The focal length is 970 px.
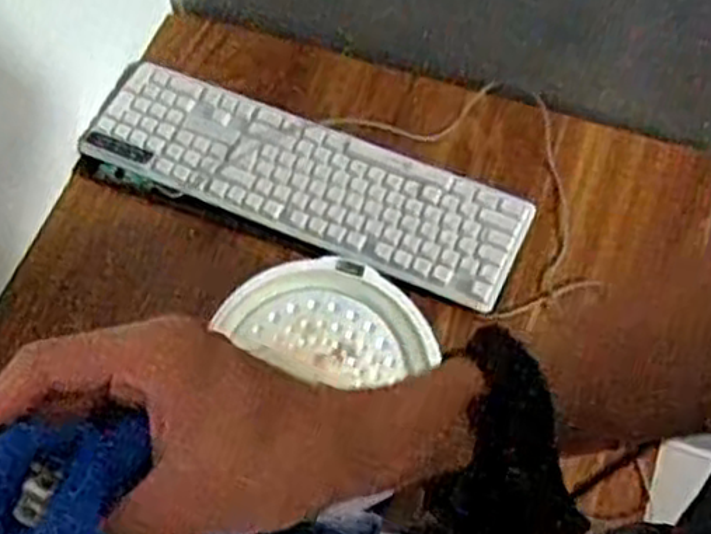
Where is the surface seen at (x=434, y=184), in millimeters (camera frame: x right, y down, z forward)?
(73, -78, 920)

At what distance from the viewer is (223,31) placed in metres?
1.081

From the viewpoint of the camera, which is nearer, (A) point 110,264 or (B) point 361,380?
(B) point 361,380

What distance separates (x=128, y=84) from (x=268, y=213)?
22.6cm

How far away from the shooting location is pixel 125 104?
988 mm

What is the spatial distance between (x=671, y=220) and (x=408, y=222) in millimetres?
255

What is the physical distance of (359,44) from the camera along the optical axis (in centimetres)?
103.9

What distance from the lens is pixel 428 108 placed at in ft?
3.532

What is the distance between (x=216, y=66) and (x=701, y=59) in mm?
526

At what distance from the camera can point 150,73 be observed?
39.54 inches

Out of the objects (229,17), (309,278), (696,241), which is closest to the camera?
(309,278)

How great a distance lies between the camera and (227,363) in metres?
0.360

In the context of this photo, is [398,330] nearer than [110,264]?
Yes

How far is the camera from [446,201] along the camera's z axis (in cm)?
90.3

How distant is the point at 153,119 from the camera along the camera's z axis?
97.0cm

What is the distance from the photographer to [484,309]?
85.8cm

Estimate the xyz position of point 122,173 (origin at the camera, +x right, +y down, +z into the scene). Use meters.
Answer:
(-0.229, -0.092, 0.947)

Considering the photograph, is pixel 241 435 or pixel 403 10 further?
pixel 403 10

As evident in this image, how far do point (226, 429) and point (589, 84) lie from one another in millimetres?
736

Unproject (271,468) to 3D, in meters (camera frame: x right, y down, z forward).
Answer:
(-0.032, 0.076, 0.363)

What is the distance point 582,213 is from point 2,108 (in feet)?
1.969

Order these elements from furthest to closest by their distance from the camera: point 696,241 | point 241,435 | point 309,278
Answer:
point 696,241 → point 309,278 → point 241,435

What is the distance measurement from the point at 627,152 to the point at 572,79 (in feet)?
0.323
